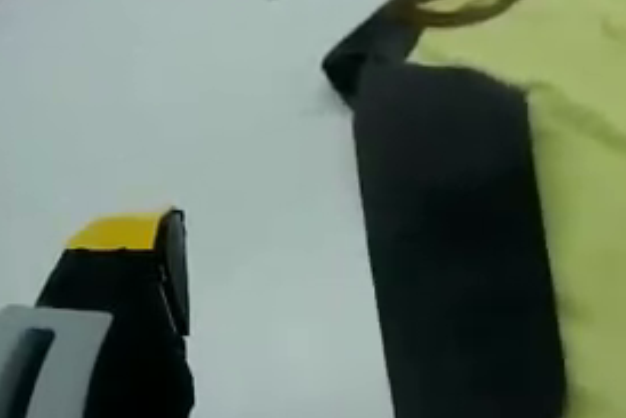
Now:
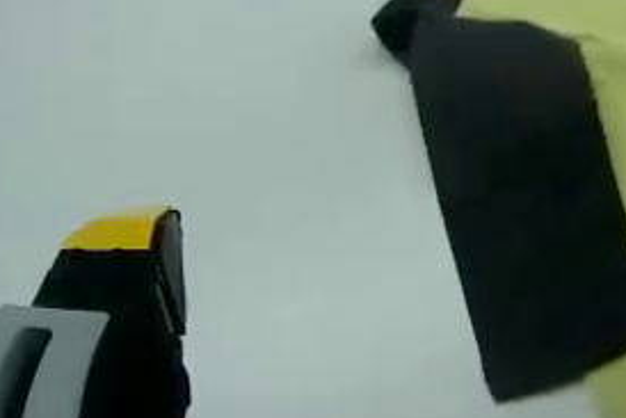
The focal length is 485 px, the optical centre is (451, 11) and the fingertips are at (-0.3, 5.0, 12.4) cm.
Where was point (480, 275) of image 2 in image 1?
[402, 331]
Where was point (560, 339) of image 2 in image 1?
[470, 410]
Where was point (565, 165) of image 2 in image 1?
[498, 229]
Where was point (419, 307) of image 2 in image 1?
[340, 365]
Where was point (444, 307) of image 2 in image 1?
[363, 361]
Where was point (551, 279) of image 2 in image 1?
[468, 349]
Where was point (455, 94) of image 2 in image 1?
[394, 147]
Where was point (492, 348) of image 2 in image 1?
[405, 406]
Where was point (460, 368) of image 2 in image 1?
out of view
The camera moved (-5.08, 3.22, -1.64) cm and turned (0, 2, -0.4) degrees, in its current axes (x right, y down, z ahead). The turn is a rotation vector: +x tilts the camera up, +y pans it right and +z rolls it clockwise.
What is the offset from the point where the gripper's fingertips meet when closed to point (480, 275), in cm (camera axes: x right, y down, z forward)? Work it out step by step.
Match in image 1: (402, 331)
Lens distortion: too large to triangulate
Estimated depth: about 22.7 cm
Right of the camera: about 1.5 cm
Down from the camera: about 13.8 cm
Offset = (right, down, depth) - fingertips = (1.5, 13.8, 22.7) - (-0.3, 5.0, 12.4) = (1.8, 8.8, 10.3) cm
If I closed now, would that point be between the fingertips? no
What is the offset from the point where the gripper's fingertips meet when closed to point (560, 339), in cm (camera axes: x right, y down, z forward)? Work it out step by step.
Match in image 1: (470, 410)
Lens distortion: too large to triangulate
Estimated depth: about 18.6 cm
Right of the camera: about 5.1 cm
Down from the camera: about 15.5 cm
Offset = (right, down, depth) - fingertips = (5.1, 15.5, 18.6) - (-0.3, 5.0, 12.4) = (5.4, 10.5, 6.2) cm
If I closed now, would that point be between the fingertips? no
